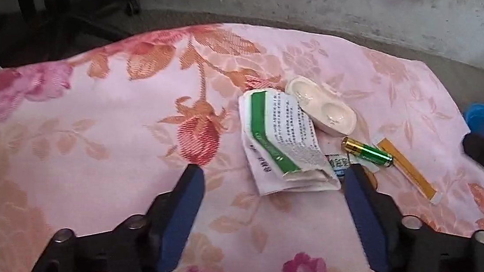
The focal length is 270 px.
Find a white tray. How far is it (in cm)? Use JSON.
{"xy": [325, 112], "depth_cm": 19.0}
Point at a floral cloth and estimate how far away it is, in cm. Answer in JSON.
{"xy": [95, 138], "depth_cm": 12.0}
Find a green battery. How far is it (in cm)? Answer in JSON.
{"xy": [367, 152], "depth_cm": 18.3}
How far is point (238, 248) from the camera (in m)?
0.11
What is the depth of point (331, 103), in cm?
19.4
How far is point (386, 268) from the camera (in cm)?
6.0
